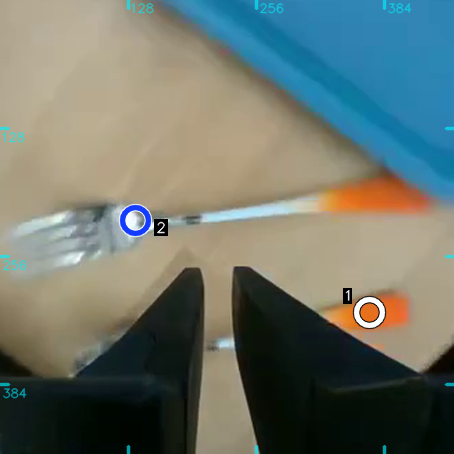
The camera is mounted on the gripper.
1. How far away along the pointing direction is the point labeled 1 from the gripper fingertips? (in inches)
4.2 in
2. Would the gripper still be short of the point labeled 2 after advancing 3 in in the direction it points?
yes
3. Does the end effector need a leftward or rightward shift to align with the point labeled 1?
right
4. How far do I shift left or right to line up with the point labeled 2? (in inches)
left: 1.1 in
